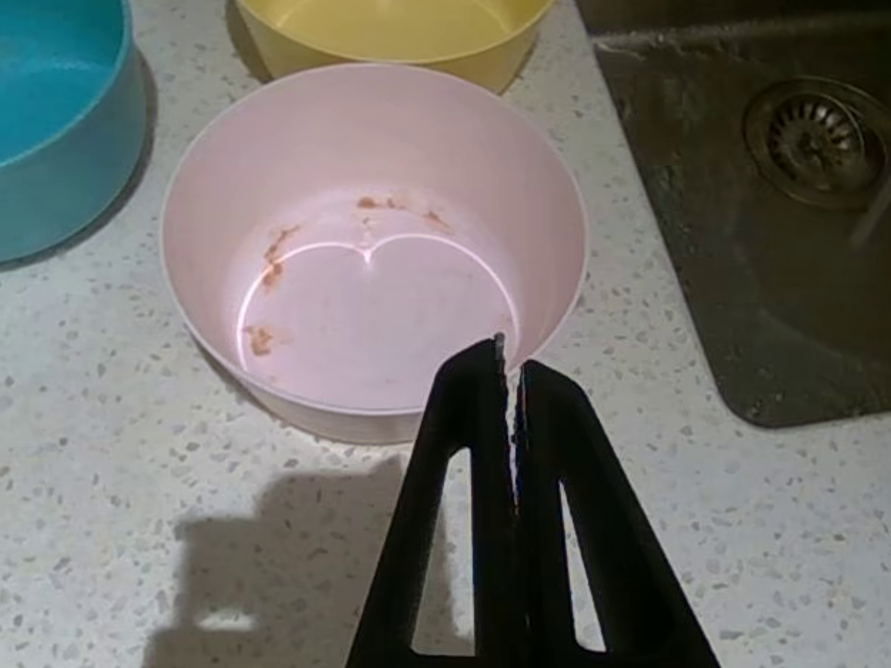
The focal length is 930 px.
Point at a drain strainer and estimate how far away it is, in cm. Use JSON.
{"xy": [824, 139], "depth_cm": 65.6}
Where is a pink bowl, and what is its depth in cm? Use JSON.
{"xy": [373, 221], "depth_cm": 31.7}
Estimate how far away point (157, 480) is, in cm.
28.0
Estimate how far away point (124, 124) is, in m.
0.282
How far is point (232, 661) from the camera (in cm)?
26.0
